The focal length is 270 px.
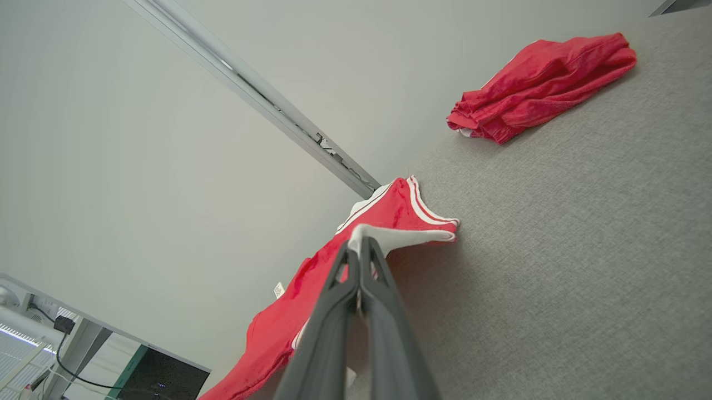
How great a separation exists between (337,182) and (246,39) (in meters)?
0.418

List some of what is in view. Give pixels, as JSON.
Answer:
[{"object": "white sleeve cloth", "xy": [389, 236]}]

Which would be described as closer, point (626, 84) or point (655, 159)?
point (655, 159)

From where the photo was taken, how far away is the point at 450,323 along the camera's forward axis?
21.6 cm

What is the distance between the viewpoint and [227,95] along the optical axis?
661 mm

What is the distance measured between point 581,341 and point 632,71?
23.6cm

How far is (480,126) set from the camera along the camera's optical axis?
291 mm

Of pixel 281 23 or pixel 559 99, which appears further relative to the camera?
pixel 281 23

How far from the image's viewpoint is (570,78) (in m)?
0.245

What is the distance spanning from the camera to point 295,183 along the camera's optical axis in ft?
2.573

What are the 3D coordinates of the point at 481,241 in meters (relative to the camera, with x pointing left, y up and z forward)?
(-0.110, -0.037, 0.238)

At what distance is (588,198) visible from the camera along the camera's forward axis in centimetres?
19.0

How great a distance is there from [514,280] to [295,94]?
2.150 feet

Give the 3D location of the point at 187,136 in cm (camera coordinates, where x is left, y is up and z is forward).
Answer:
(43.2, 16.1, 69.6)

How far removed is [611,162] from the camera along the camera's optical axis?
0.193 metres

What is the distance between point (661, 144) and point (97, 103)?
37.61 inches

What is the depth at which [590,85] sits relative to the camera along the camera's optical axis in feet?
0.790

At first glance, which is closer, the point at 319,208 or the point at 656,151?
the point at 656,151
